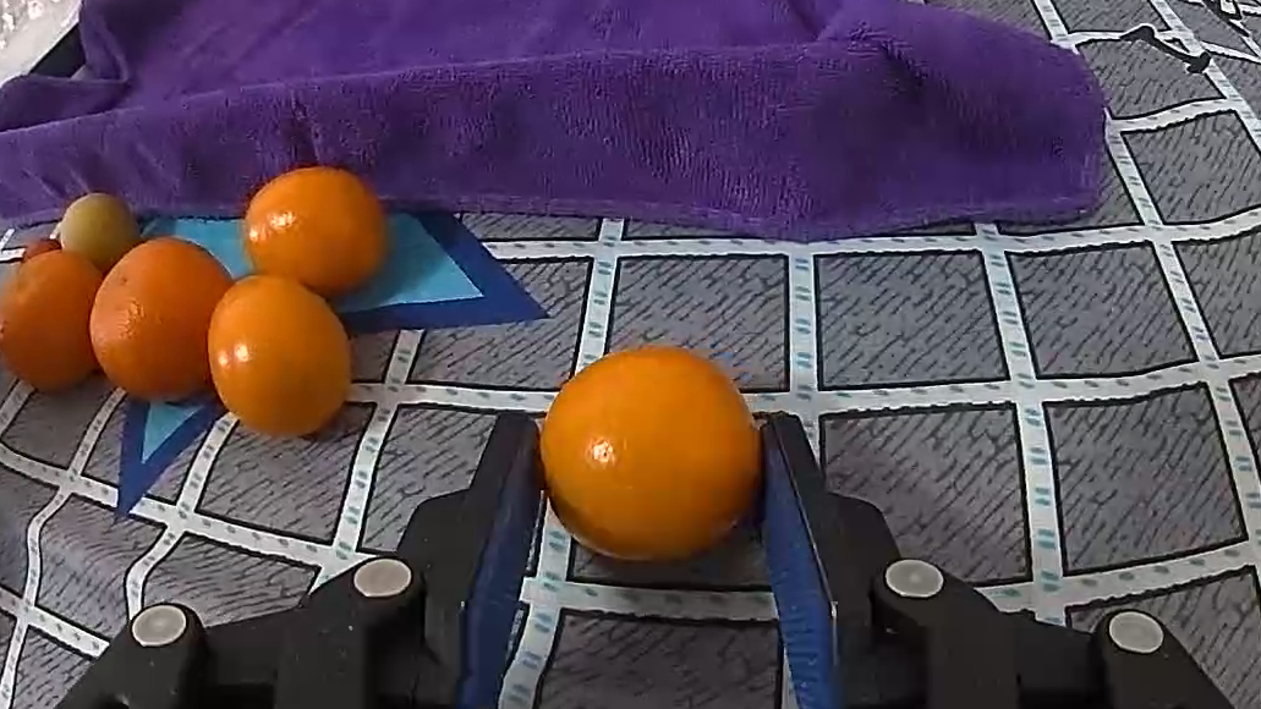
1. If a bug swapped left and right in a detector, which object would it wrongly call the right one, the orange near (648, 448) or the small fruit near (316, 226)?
the small fruit
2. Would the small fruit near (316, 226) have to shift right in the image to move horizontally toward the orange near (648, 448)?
yes
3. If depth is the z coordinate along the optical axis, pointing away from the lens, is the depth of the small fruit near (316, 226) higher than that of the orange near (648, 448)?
yes
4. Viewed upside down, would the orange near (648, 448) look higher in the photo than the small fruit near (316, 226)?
yes
